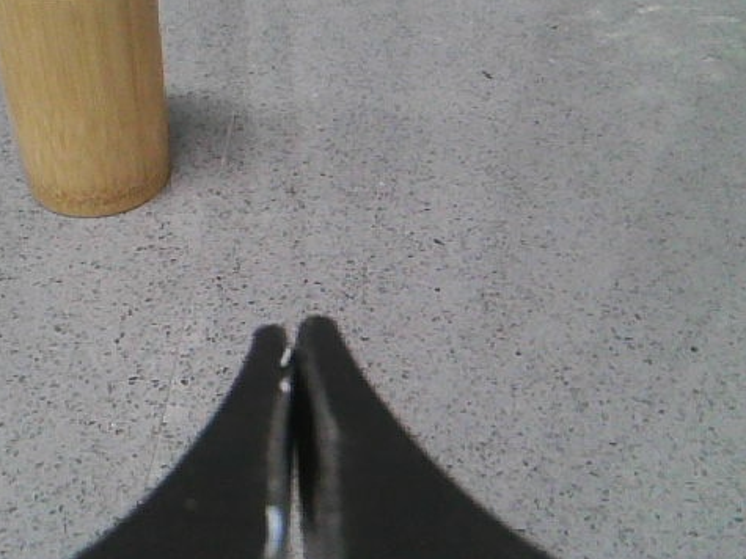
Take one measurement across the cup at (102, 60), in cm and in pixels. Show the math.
Real size ≈ 7.4 cm
Edge pixels: (3, 85), (161, 46)
Apparent size = √((161 − 3)² + (85 − 46)²) = 163 px
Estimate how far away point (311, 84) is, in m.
0.517
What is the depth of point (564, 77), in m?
0.537
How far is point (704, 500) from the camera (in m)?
0.303
